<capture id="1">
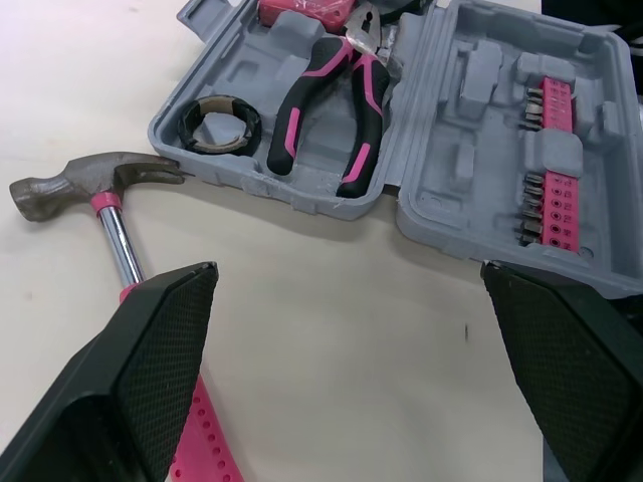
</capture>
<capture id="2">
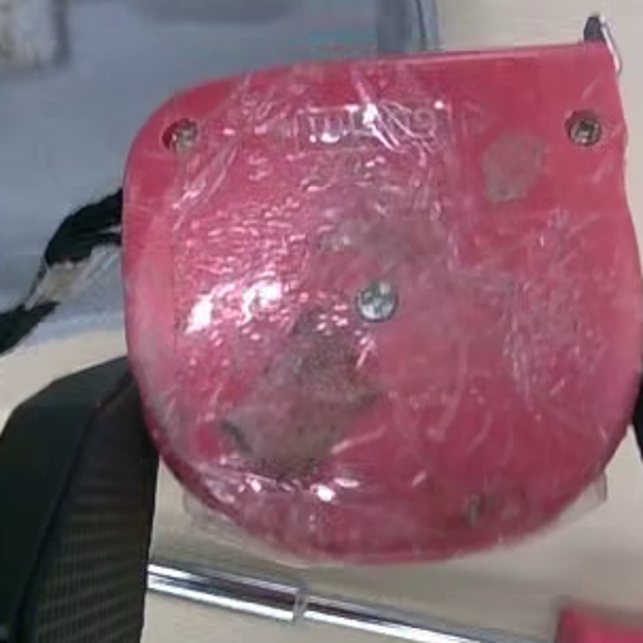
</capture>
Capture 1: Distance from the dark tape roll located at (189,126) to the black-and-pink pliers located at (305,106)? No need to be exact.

Around 6 centimetres

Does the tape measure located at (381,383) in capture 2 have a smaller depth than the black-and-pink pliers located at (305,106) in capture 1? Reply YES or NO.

YES

